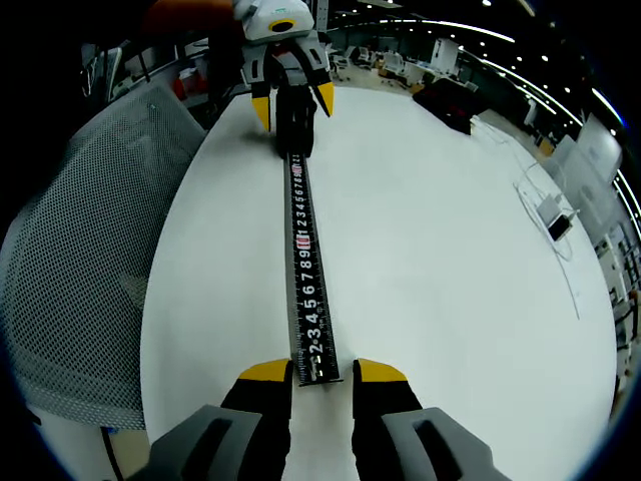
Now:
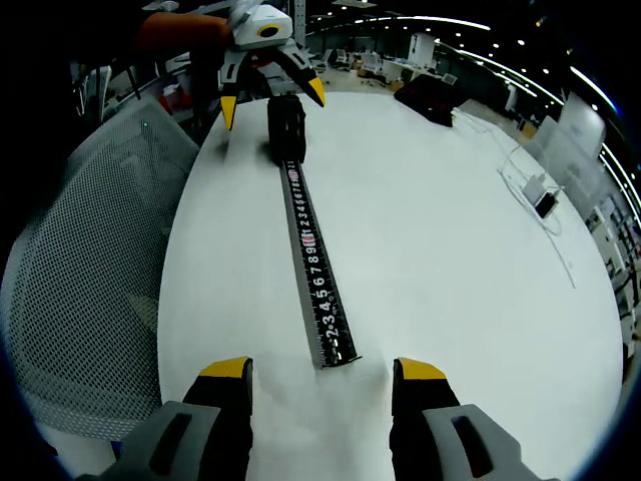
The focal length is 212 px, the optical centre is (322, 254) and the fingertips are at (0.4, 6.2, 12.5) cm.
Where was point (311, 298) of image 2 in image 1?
[298, 307]
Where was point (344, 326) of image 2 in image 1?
[329, 342]
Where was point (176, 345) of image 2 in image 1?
[160, 335]
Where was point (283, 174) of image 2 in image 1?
[287, 168]
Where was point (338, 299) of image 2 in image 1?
[326, 311]
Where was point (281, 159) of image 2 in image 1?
[286, 152]
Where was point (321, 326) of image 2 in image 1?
[304, 339]
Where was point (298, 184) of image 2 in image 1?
[301, 180]
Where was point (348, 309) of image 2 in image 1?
[335, 322]
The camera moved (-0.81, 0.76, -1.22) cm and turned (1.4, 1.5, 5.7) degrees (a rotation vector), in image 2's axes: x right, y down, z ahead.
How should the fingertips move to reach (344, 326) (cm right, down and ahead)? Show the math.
Match in image 1: (329, 342)
Lens distortion: too large to triangulate
Depth by eye ~ 14.3 cm
Right of the camera = (x - centre x) * depth / focal length = (344 - 322) * 14.3 / 212 = 1.5 cm
Down from the camera = (y - centre y) * depth / focal length = (326 - 254) * 14.3 / 212 = 4.9 cm
From the fingertips = (right, down, depth) - fingertips = (1.5, 4.9, 14.3) - (0.4, 6.2, 12.5) = (1.1, -1.3, 1.8) cm
Between the fingers? no
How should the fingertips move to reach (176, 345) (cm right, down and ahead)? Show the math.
Match in image 1: (160, 335)
Lens distortion: too large to triangulate
Depth by eye ~ 13.5 cm
Right of the camera ~ -12.2 cm
Down from the camera ~ 7.5 cm
From the fingertips = (right, down, depth) - fingertips = (-12.2, 7.5, 13.5) - (0.4, 6.2, 12.5) = (-12.6, 1.3, 1.0) cm
Between the fingers? no
